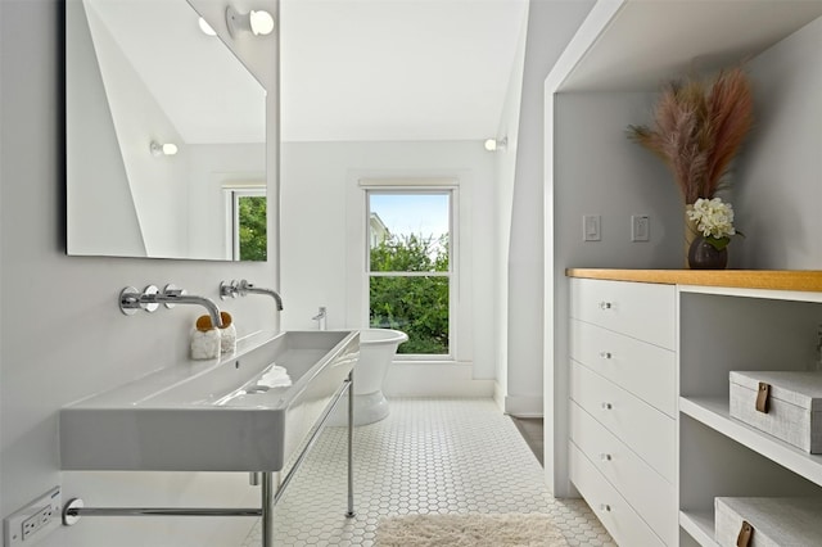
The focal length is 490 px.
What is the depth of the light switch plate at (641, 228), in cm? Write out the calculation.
Endpoints: (640, 215), (640, 242)
Physical span ≈ 12.2 cm
Apparent span = 242 - 215 = 27 px
Distance from the camera = focal length · physical span / apparent span = 490 · 12.2 / 27 = 221.4 cm
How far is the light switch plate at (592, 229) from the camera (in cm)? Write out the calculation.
Endpoints: (591, 215), (591, 241)
Physical span ≈ 12.3 cm
Apparent span = 241 - 215 = 26 px
Distance from the camera = focal length · physical span / apparent span = 490 · 12.3 / 26 = 231.8 cm
